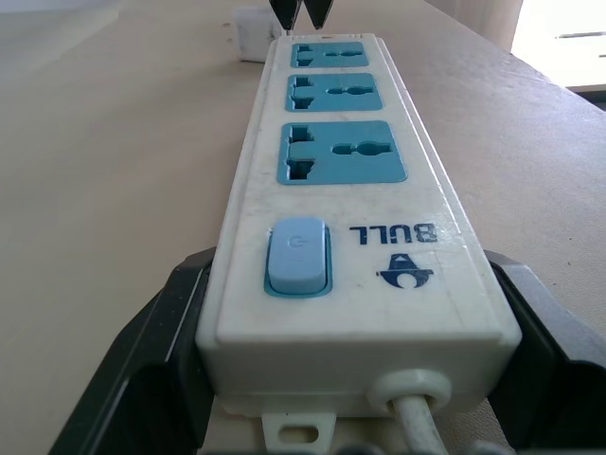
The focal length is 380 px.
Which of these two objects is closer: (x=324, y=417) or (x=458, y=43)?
(x=324, y=417)

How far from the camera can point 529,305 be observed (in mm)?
66

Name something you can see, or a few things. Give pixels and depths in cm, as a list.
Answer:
- power strip [345, 190]: 9.2 cm

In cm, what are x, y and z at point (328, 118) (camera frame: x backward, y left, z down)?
(-12.2, -0.8, -3.6)

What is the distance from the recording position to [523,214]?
136 mm

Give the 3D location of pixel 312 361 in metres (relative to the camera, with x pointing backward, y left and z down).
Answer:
(-0.066, -0.002, 0.024)

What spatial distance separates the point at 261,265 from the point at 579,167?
0.510ft

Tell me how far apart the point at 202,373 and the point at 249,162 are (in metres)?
0.059

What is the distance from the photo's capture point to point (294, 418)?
0.079 meters

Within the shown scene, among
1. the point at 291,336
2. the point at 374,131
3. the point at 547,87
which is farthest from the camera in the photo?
the point at 547,87

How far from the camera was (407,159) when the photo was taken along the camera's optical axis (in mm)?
101

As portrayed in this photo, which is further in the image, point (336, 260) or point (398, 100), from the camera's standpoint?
point (398, 100)

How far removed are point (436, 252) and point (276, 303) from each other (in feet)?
0.109

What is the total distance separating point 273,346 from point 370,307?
18 mm

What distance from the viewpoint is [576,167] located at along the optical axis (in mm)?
158

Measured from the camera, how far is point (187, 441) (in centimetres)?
6.7

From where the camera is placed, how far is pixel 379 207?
0.086 meters

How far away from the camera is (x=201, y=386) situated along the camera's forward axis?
0.067 meters
